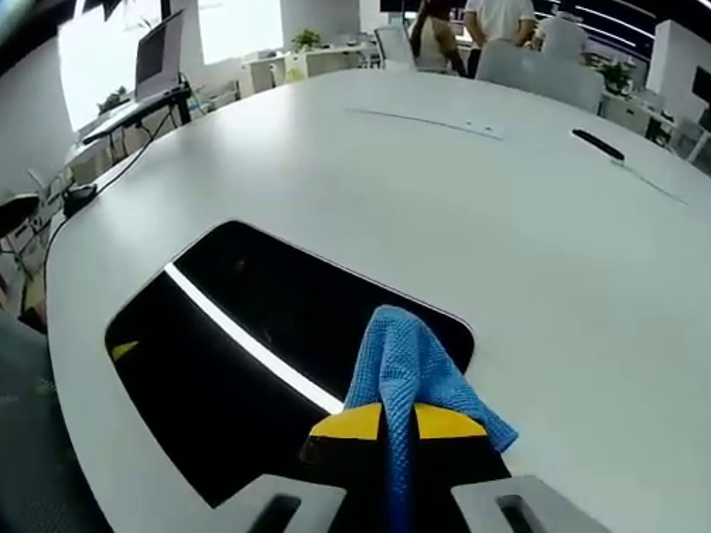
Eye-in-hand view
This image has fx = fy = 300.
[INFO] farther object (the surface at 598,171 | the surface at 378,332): The surface at 598,171.
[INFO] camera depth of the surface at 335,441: 7.7 cm.
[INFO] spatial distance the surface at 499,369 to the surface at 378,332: 6.7 cm.
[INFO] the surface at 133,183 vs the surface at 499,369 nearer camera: The surface at 499,369.
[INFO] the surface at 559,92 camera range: 67.2 cm.
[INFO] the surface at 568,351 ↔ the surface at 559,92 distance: 97.7 cm.
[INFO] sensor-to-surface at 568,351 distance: 13.3 cm.
